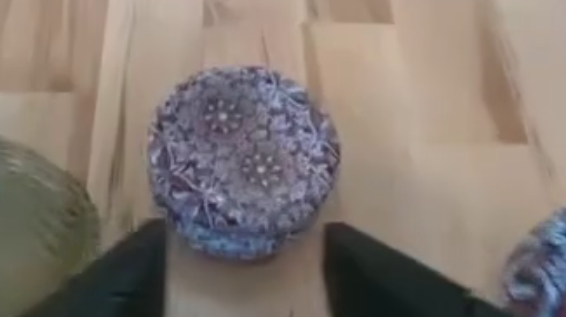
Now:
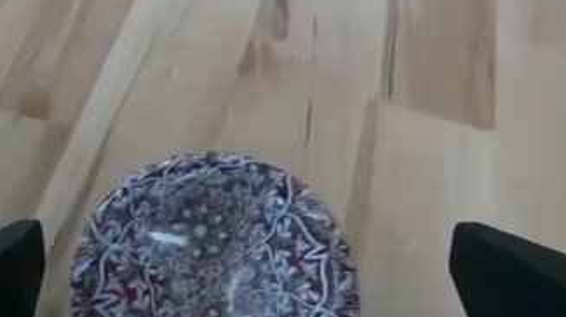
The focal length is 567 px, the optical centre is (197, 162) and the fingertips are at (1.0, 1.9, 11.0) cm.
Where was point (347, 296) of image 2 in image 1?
[328, 131]
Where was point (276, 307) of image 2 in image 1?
[286, 147]
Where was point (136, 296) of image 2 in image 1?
[197, 162]
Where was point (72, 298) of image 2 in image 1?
[155, 175]
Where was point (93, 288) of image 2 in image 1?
[168, 163]
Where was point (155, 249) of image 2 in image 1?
[198, 133]
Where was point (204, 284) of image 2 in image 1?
[237, 146]
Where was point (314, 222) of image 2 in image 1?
[294, 93]
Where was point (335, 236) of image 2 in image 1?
[309, 97]
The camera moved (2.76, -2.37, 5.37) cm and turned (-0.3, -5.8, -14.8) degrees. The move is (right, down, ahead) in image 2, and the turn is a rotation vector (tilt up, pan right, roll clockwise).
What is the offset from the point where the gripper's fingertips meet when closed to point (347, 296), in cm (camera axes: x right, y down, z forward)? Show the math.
Match in image 1: (328, 131)
Lens distortion: small
Corrected for the turn = (328, 131) rotated by (0.3, 5.8, 14.8) degrees = (394, 170)
Parallax in y = 170 - 296 = -126 px
Pixels from centre = 170 - 162 = 8 px
Depth = (focal length * move down - pixels from centre * move ahead) / parallax = (567 * (-2.37) - 8 * 5.37) / (-126) = (-1343.79 - 42.96) / (-126) = -1386.75 / (-126) = 11.0 cm
Right of the camera = (x - centre x) * depth / focal length = (347 - 197) * 11.0 / 567 = 2.9 cm
Down from the camera = (y - centre y) * depth / focal length = (296 - 162) * 11.0 / 567 = 2.6 cm
Offset = (right, down, depth) - fingertips = (2.9, 2.6, 11.0) - (1.0, 1.9, 11.0) = (1.9, 0.7, 0.0) cm
Would closing now pinch that exact spot? yes
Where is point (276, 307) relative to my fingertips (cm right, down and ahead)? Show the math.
Match in image 1: (286, 147)
Lens distortion: small
Corrected for the turn = (286, 147) rotated by (0.3, 5.8, 14.8) degrees = (347, 175)
Parallax in y = 175 - 307 = -132 px
Pixels from centre = 175 - 162 = 13 px
Depth = (focal length * move down - pixels from centre * move ahead) / parallax = (567 * (-2.37) - 13 * 5.37) / (-132) = (-1343.79 - 69.81) / (-132) = -1413.6 / (-132) = 10.7 cm
Right of the camera = (x - centre x) * depth / focal length = (276 - 197) * 10.7 / 567 = 1.5 cm
Down from the camera = (y - centre y) * depth / focal length = (307 - 162) * 10.7 / 567 = 2.7 cm
Offset = (right, down, depth) - fingertips = (1.5, 2.7, 10.7) - (1.0, 1.9, 11.0) = (0.5, 0.8, -0.3) cm
Would closing now pinch that exact spot? yes
